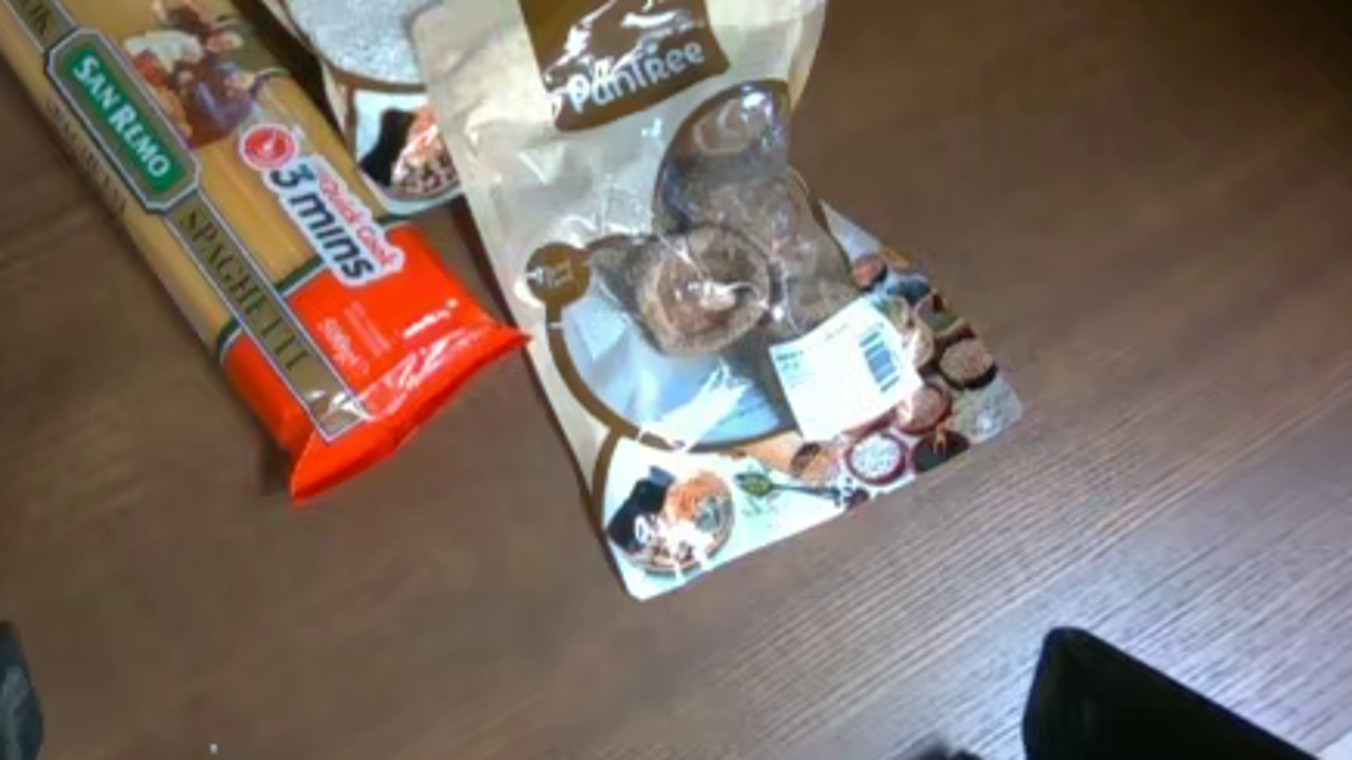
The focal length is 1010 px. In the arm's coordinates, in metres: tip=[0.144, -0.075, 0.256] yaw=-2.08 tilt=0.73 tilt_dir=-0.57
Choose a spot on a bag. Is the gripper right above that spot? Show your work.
Bag: at (767, 370)
Spot straight below the gripper: (497, 636)
Offset right in the picture ≈ 0.100 m
Offset up in the picture ≈ 0.095 m
Picture right, in the arm's axes = (cos(yaw), sin(yaw)) = (cos(-2.08), sin(-2.08)) = (-0.487, -0.873)
Picture up, in the arm's axes = (-sin(yaw), cos(yaw)) = (0.873, -0.487)
Move = offset right × picture right + offset up × picture up = 0.100 × (-0.487, -0.873) + 0.095 × (0.873, -0.487) = (0.034, -0.134) m
New position = tip + move = (0.144, -0.075) + (0.034, -0.134) = (0.178, -0.209) m
Distance to move = √(0.034² + (-0.134)²) = 0.138 m
Lined up (within 0.02 m)? 0.138 ≥ 0.02, so no
